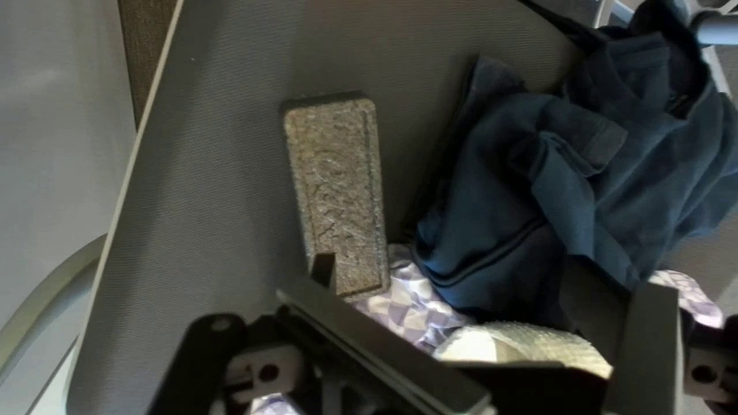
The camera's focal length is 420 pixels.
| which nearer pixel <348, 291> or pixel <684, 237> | pixel <348, 291> |
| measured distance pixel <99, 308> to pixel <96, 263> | 1.9 inches |
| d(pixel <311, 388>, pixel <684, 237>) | 12.6 inches |
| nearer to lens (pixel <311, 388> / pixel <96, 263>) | pixel <311, 388> |
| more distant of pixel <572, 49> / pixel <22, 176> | pixel <22, 176> |
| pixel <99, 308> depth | 10.2 inches |
